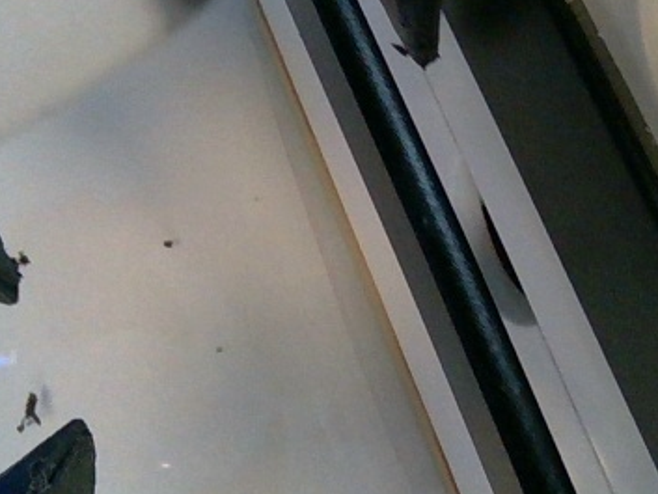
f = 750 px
Please determine how far apart the surface at column 330, row 338 and the surface at column 19, row 179 are. [cm] Number only.
Answer: 12.6
Which one is more in the foreground, the surface at column 513, row 94 or the surface at column 526, row 435?
Answer: surface at column 526, row 435
Next, the distance between the surface at column 293, row 422 and the surface at column 513, row 94. [cm] Number only.
Answer: 16.5
How far is the surface at column 388, row 345 away from the surface at column 526, row 435, in cm? Number only.
Answer: 17.4
please estimate depth for the surface at column 330, row 338
[cm] Number only.
Answer: 26.9
